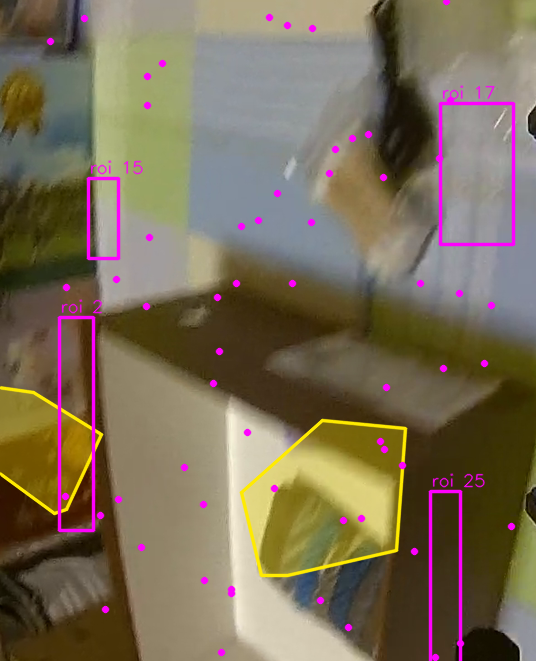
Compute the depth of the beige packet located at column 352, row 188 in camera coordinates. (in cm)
approx. 35.7cm
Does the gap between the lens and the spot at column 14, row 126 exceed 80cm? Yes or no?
no
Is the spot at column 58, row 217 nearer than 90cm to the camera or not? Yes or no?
yes
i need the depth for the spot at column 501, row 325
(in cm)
approx. 32.5cm
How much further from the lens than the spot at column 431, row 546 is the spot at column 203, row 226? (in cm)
approx. 23.2cm
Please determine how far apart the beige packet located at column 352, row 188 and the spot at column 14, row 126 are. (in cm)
approx. 33.9cm
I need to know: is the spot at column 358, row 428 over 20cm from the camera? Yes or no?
yes
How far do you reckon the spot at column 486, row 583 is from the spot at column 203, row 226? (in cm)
approx. 31.3cm
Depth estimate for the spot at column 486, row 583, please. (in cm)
approx. 32.3cm
